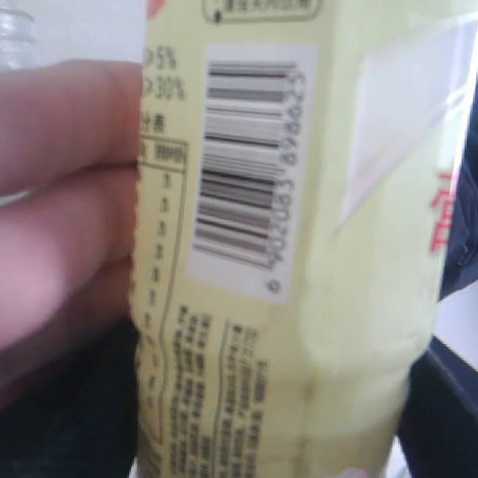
I need to line up with the black-and-white barcode at 248,165. How far sideways?
left 0.5 centimetres
In the gripper's own frame, where vertically is the black-and-white barcode at 248,165 compared with the gripper's line of pointing?
Options: down 5.3 centimetres | up 5.3 centimetres
up 5.3 centimetres
